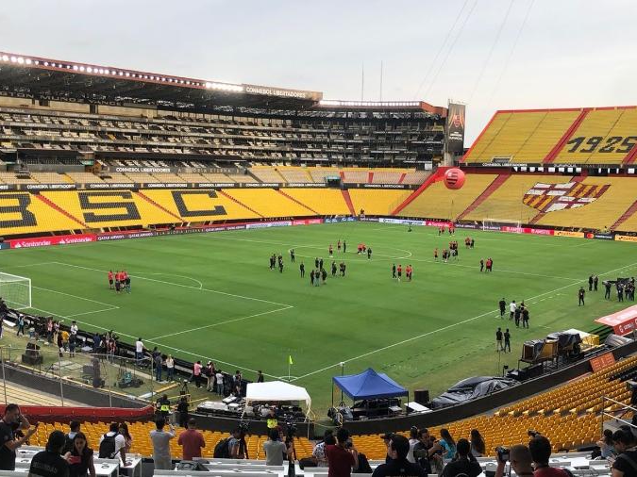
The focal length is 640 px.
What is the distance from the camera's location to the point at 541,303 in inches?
1446

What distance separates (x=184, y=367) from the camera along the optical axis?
2325cm

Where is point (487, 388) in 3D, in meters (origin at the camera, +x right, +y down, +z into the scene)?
(5.47, 4.88, 20.85)

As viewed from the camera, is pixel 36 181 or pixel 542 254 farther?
pixel 36 181

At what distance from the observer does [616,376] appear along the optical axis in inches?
798

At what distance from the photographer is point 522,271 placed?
47228 millimetres

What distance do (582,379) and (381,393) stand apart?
7.83 m

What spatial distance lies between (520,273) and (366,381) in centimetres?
2964

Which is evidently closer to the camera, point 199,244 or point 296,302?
point 296,302

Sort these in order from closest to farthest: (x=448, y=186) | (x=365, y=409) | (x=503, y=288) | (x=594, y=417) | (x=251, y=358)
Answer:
(x=594, y=417) < (x=365, y=409) < (x=251, y=358) < (x=503, y=288) < (x=448, y=186)

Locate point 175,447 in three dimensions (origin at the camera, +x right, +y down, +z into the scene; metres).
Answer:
(-2.81, 4.09, 12.40)

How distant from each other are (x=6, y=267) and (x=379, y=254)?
2901 centimetres

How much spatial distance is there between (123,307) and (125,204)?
42310 mm

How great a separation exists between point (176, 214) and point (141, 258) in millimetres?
26075

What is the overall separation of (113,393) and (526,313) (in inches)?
800

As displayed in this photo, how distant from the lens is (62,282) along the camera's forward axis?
132ft

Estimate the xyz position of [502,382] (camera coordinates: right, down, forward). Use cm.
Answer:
(619, 485, 2168)

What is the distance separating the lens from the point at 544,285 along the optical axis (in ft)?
138

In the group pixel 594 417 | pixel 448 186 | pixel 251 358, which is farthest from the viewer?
pixel 448 186

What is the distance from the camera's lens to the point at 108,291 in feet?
123

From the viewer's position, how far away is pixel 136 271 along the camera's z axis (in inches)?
1735

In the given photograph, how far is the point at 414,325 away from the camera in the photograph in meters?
31.1
